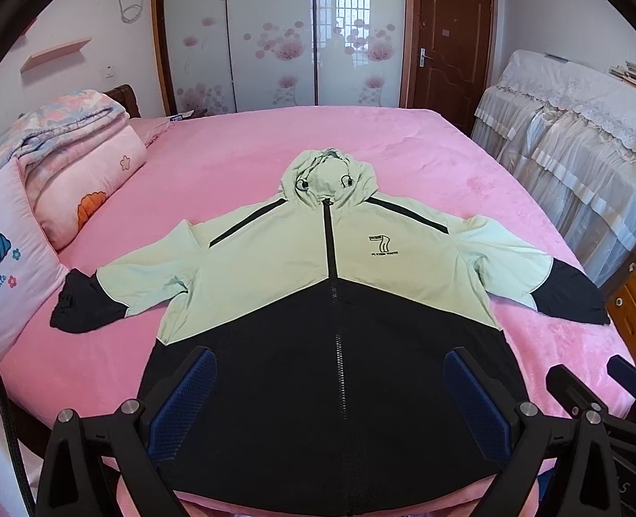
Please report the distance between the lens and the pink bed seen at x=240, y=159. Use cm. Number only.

88.0

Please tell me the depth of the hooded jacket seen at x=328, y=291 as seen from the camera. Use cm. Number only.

42.6

